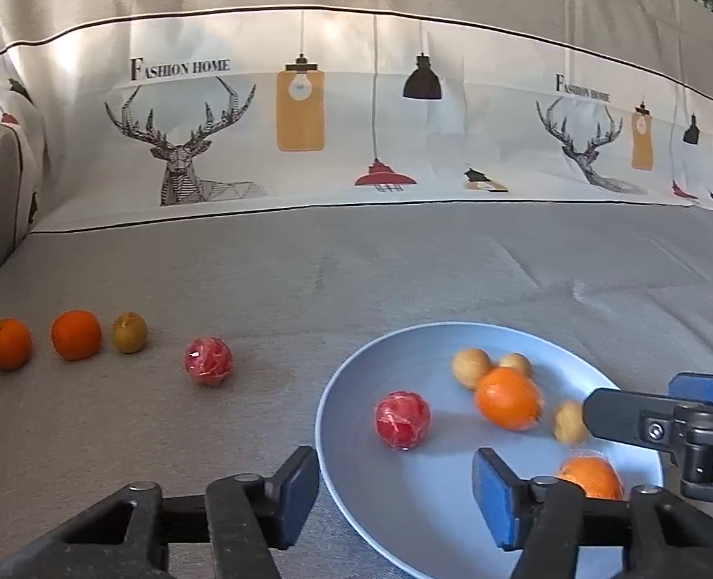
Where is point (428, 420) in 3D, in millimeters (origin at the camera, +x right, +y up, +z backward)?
(39, -71, -251)

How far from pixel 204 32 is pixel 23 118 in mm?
239

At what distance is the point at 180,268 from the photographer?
40.1 cm

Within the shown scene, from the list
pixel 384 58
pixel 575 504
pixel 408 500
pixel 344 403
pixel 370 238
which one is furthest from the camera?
pixel 384 58

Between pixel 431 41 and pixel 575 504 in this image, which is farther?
pixel 431 41

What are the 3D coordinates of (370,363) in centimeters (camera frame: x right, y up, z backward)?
(0.8, -4.4, -28.4)

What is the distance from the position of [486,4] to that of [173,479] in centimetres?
69.4

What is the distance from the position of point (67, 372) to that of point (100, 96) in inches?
14.89

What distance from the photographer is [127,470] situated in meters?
0.225

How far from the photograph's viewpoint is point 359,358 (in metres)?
0.279

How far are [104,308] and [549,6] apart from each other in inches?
28.72

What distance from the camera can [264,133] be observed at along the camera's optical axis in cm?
57.3

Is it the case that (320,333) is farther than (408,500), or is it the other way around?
(320,333)

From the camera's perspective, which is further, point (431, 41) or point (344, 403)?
point (431, 41)

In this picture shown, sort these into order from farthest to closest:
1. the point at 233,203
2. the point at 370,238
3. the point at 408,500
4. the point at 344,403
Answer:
1. the point at 233,203
2. the point at 370,238
3. the point at 344,403
4. the point at 408,500

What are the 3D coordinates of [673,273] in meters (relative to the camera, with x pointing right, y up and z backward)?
(0.368, 0.028, -0.470)

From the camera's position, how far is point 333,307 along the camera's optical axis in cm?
37.1

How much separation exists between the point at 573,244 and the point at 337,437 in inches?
15.16

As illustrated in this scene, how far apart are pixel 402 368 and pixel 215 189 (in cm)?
35.2

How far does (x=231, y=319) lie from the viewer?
0.348m

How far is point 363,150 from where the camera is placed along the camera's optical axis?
0.610 m

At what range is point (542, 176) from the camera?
2.138 feet

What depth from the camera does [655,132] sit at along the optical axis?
0.731 metres
